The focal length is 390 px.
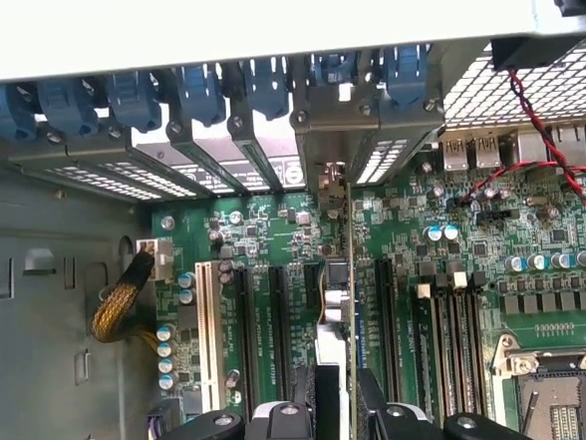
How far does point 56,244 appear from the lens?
163 mm

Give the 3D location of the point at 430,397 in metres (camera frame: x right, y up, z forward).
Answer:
(0.078, -0.100, 0.216)

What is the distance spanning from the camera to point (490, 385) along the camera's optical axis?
215mm

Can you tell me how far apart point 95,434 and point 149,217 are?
12.0 cm

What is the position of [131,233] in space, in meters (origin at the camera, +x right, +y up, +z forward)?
(-0.093, -0.008, 0.228)

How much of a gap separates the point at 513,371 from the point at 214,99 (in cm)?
21.3

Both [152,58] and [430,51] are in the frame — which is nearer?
[152,58]

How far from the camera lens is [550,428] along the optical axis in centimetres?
21.1

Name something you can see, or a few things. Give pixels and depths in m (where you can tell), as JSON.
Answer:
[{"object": "CPU socket", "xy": [568, 412], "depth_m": 0.211}, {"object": "motherboard", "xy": [542, 285], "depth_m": 0.218}, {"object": "gpu", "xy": [333, 316]}, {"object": "red-and-black twisted wire", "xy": [561, 161]}]

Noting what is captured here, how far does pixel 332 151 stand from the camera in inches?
5.90

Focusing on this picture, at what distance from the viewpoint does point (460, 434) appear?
0.09 m

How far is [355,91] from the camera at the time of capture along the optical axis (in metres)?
0.12

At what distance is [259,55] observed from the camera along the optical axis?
0.09 m

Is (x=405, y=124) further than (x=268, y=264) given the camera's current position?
No

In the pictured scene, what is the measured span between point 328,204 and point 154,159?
3.92 inches

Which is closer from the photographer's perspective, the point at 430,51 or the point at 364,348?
the point at 430,51

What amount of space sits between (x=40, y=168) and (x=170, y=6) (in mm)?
87

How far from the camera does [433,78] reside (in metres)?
0.12
